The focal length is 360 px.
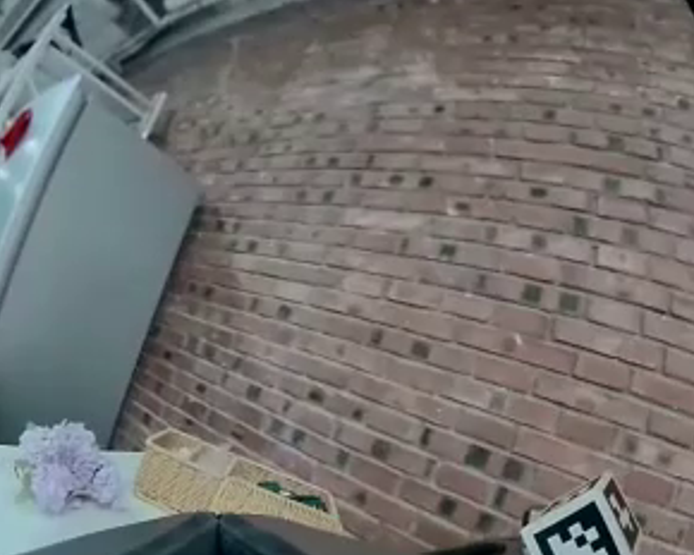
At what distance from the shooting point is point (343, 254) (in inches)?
38.75

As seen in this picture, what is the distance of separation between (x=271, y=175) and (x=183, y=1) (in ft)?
3.950

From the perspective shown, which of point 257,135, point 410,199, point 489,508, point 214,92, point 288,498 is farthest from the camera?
point 214,92

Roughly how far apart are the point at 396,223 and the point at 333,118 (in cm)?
44.8

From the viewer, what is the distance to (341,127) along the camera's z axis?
1.144m

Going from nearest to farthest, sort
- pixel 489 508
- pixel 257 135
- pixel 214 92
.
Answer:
1. pixel 489 508
2. pixel 257 135
3. pixel 214 92

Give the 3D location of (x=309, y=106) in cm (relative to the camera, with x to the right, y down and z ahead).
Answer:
(-10.0, -58.5, 122.6)

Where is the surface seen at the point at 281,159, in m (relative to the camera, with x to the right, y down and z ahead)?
(-0.200, -0.394, 1.185)

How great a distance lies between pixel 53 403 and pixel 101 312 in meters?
0.303

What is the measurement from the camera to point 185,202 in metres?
1.106

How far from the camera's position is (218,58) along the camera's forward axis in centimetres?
158.0

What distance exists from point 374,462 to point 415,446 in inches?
3.81

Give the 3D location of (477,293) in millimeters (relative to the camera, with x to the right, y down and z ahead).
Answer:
(290, 30, 843)

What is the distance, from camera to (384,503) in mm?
725

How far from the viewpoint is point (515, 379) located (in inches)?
29.68

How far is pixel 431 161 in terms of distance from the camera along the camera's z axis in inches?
39.33

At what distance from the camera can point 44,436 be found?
0.260m

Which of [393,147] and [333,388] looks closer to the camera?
[333,388]

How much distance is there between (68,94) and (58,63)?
714 mm

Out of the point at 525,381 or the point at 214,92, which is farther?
the point at 214,92

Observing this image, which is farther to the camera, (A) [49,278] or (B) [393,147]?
(B) [393,147]

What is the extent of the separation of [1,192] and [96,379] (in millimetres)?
618

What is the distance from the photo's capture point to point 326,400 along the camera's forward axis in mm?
852
